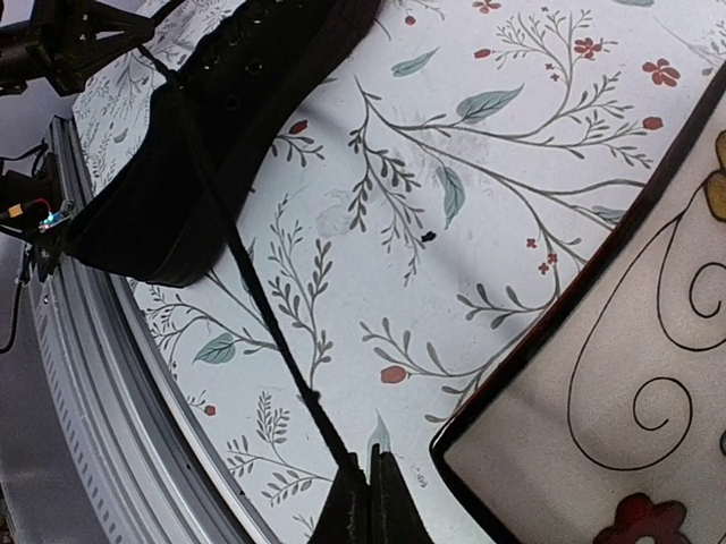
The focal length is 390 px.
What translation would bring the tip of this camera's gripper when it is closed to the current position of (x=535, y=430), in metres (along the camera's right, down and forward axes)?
(0.053, -0.002, 0.013)

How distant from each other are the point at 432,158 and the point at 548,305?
0.08 m

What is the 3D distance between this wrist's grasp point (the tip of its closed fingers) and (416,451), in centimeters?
4.9

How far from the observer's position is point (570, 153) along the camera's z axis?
0.13m

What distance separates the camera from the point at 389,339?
0.15 meters

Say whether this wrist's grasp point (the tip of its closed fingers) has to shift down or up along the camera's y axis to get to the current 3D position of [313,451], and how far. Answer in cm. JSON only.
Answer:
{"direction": "down", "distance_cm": 2.6}

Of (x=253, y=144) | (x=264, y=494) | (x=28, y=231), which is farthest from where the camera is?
(x=28, y=231)

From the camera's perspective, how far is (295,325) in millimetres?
169

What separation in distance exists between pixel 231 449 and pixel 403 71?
0.20 meters

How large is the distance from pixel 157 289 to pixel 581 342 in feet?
0.74

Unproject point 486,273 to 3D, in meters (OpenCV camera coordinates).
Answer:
(0.045, 0.001, 0.138)

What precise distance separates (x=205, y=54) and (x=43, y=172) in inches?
15.33

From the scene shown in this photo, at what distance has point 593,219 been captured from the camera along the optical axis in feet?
0.41

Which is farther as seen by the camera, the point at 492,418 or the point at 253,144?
the point at 253,144

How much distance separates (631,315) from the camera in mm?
101

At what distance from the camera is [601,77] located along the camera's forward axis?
12.9cm

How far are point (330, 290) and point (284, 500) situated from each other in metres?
0.10

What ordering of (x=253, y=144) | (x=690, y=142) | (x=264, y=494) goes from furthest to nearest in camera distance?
(x=253, y=144) → (x=264, y=494) → (x=690, y=142)

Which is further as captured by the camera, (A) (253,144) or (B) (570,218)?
(A) (253,144)

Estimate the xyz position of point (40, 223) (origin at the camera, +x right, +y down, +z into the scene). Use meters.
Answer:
(-0.349, -0.050, 0.312)

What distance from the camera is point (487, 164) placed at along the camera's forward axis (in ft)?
0.48

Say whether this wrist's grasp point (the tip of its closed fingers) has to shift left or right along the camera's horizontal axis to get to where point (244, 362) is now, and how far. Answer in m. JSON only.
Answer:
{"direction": "left", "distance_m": 0.060}

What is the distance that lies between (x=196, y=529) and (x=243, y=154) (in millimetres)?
211

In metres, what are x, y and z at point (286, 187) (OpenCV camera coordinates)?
(-0.039, -0.041, 0.186)

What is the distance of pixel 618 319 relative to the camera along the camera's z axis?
10.2 cm

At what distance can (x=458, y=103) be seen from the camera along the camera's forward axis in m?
0.16
